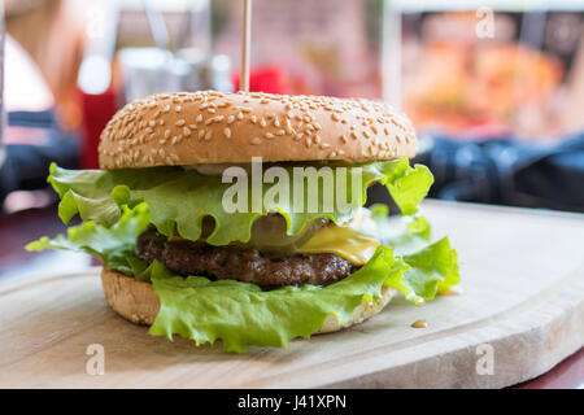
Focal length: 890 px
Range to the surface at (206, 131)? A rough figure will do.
302 millimeters.
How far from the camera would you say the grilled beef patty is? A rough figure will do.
316 millimeters.
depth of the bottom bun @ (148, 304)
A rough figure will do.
318 millimeters.
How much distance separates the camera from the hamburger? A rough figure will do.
297 millimeters.
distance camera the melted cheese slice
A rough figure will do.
332 millimeters.
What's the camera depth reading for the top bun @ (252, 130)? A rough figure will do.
300 millimeters.
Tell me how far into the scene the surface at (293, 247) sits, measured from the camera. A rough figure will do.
327 millimeters.
